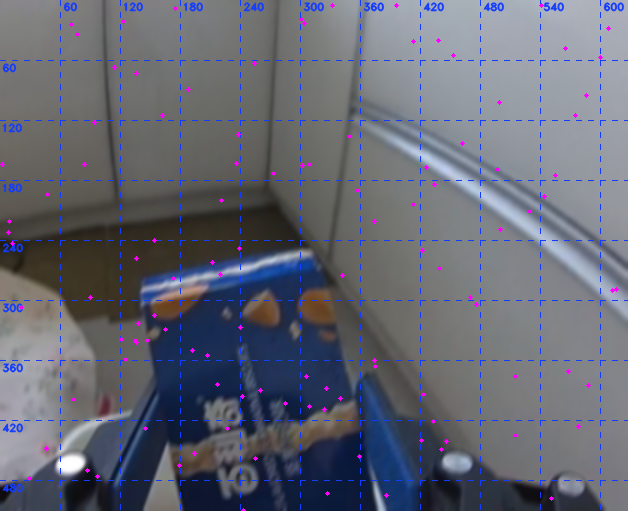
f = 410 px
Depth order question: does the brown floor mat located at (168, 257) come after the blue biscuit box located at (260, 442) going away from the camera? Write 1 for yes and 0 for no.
1

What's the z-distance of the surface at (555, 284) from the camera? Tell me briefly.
33.8 centimeters, roughly.

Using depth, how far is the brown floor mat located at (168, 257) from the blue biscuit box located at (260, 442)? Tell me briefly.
It comes to 86.0 centimeters.

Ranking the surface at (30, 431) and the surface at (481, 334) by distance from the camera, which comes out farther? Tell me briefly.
It's the surface at (481, 334).

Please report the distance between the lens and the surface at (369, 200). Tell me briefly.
It's roughly 63.9 centimeters from the lens.

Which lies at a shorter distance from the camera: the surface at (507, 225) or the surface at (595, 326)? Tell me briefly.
Looks like the surface at (595, 326).

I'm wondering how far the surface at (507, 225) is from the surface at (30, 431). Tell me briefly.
Close to 47.8 centimeters.

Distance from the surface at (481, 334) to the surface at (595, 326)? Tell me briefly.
Just about 16.0 centimeters.

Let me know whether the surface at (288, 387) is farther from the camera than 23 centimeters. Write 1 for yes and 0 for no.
0

